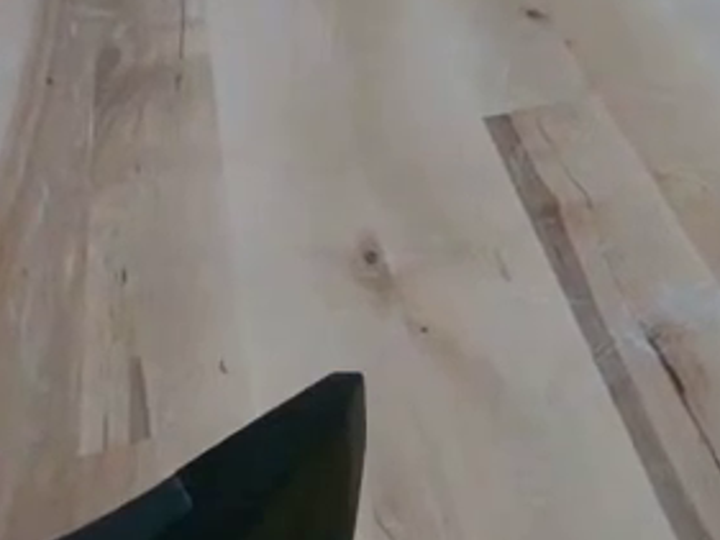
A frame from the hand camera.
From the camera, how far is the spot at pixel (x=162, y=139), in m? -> Estimated at 0.298m.
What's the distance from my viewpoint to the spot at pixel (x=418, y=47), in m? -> Approximately 0.319m.
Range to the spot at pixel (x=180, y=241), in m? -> Roughly 0.263m from the viewpoint.
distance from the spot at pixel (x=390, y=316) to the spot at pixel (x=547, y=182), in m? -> Somewhere around 0.071m.
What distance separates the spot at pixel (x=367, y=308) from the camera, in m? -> 0.237m, roughly.
